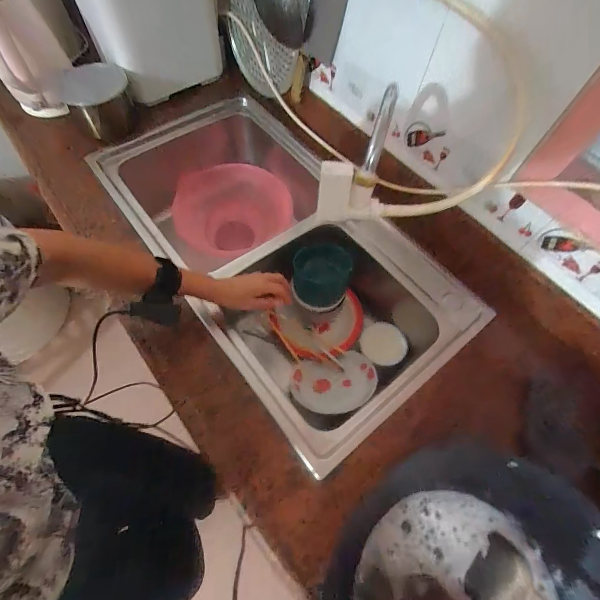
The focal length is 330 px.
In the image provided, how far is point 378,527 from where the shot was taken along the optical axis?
438mm

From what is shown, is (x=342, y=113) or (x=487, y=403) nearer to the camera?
(x=487, y=403)

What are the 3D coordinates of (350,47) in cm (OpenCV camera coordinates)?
(10.1, -50.1, 65.6)

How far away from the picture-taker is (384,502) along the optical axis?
45.2cm

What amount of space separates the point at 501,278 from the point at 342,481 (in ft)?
1.486

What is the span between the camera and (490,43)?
1.464 feet

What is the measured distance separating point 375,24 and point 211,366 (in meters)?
0.665

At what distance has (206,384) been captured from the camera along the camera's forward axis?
538mm

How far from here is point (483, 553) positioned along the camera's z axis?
16.67 inches

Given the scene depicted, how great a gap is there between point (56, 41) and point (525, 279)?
1139 mm

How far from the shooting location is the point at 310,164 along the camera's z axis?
0.797m

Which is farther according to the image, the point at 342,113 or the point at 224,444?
the point at 342,113

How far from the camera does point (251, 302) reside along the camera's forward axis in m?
0.553

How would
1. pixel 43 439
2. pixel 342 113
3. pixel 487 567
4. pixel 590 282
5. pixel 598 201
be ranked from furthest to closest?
pixel 342 113
pixel 590 282
pixel 598 201
pixel 487 567
pixel 43 439

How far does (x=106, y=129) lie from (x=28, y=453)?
0.841 meters

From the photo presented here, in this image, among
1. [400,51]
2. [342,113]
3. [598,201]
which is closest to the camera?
[598,201]

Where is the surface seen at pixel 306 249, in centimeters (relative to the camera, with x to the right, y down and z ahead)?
(1.3, -10.4, 67.3)

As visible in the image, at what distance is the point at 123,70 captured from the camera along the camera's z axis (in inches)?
30.15

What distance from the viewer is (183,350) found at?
54.8 centimetres

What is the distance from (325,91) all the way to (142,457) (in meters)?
0.869

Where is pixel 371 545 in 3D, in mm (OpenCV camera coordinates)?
(93, 318, 429)

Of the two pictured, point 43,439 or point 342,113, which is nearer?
point 43,439

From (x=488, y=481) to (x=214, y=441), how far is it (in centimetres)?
39.2
